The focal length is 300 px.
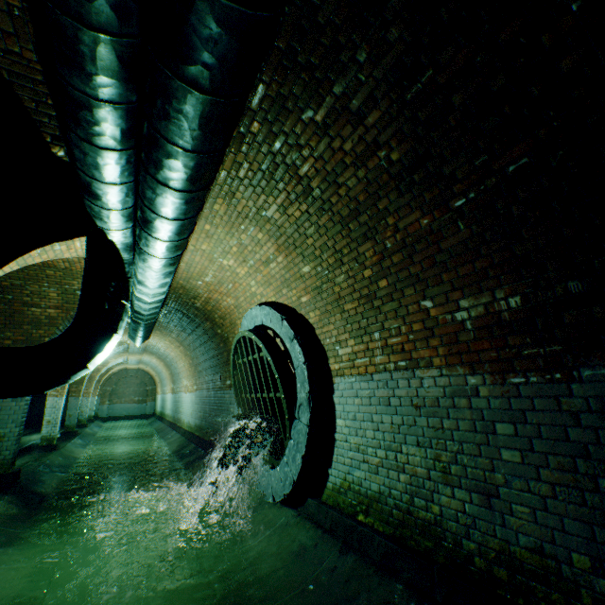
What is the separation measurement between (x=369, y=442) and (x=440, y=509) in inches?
39.1

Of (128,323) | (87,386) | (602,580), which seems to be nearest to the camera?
(602,580)

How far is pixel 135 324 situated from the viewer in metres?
7.61

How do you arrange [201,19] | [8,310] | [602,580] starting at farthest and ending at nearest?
[8,310] → [602,580] → [201,19]

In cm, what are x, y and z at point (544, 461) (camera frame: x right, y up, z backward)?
(166, -109, -207)

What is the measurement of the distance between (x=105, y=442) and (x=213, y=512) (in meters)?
12.6

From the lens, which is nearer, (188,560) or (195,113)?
(195,113)

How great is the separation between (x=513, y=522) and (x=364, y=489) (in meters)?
1.68

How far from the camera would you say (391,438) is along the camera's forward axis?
3.27 meters

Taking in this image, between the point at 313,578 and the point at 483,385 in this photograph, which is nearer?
the point at 483,385

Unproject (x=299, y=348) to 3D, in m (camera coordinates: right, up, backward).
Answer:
(-0.05, -0.70, -4.60)

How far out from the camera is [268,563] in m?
3.68

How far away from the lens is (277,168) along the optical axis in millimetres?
3500

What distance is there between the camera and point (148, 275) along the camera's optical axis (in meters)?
4.46

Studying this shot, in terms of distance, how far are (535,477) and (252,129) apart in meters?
3.84

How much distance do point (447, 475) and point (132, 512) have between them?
20.6ft

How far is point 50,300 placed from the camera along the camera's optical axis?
22.8ft

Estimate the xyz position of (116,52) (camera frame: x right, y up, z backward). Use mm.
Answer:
(-1159, 1559, -1887)

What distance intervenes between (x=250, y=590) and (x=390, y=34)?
17.4 feet

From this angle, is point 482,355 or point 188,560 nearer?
point 482,355

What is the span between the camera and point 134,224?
3.98 metres

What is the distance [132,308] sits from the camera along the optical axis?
22.0ft

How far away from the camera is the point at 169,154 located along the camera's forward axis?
2.22 metres
